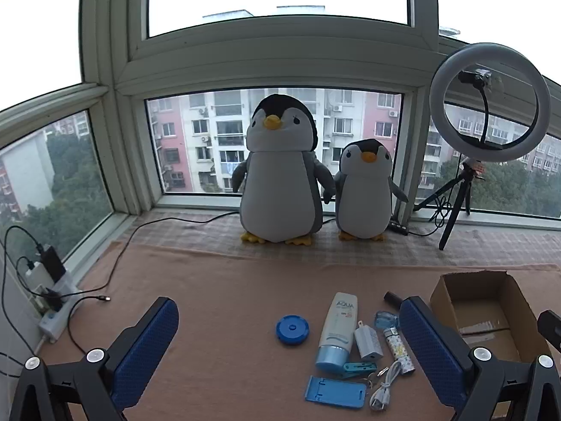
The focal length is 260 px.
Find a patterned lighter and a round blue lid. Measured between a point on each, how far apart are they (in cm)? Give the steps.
Patterned lighter: pixel (400, 357), depth ≈ 31.4 cm
Round blue lid: pixel (293, 329), depth ≈ 36.5 cm
Gap across the image ≈ 15.5 cm
Depth gap = 36.5 - 31.4 = 5.1 cm
Distance = sqrt(gap across the image^2 + depth gap^2) = sqrt(15.5^2 + 5.1^2) = 16.3 cm
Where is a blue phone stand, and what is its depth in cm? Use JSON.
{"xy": [335, 391], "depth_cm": 28.6}
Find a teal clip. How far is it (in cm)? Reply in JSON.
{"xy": [359, 368], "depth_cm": 29.8}
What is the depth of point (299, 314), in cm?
40.2
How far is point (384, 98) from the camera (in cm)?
50.6
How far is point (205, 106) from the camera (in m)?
0.568
